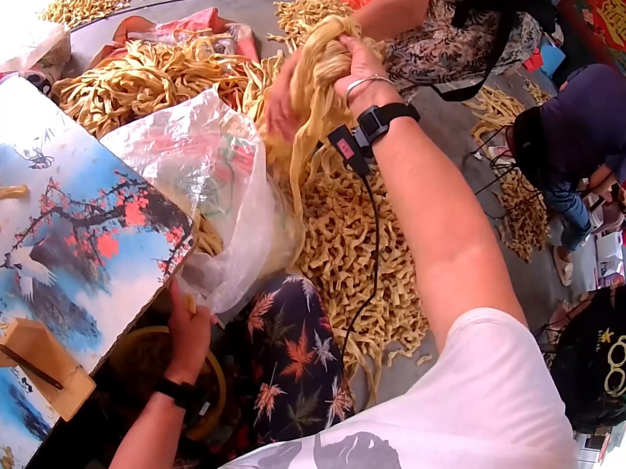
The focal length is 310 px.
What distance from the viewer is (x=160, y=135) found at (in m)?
0.513

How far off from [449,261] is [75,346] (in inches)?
16.54

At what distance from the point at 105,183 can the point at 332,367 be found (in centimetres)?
43.6

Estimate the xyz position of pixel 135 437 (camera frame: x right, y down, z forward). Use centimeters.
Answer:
(-20.7, 25.6, 26.6)

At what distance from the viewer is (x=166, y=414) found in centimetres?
30.7

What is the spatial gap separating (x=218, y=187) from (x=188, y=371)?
0.349 m

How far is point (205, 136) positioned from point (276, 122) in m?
0.169

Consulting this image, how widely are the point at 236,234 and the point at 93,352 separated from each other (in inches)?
11.16

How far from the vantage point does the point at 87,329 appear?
0.278 m

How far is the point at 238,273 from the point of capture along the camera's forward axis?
0.474m

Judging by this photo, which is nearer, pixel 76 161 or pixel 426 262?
pixel 426 262

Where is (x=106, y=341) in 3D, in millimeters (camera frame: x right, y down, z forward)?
(-238, 128, 284)

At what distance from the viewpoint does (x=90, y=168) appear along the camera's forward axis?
0.335 m

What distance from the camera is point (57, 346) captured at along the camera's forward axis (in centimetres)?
24.9

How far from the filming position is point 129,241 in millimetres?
329

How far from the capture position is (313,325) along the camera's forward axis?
474mm

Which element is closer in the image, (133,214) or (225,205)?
(133,214)

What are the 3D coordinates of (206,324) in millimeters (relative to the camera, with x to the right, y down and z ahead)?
(-154, 133, 414)

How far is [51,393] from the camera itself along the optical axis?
222 mm

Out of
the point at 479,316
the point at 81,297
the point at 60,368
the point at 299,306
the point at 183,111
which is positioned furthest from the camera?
the point at 183,111

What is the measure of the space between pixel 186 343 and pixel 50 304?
19.7cm

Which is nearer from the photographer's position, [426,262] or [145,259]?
[426,262]

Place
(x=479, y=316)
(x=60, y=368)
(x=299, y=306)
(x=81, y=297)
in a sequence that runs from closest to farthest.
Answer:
(x=479, y=316)
(x=60, y=368)
(x=81, y=297)
(x=299, y=306)
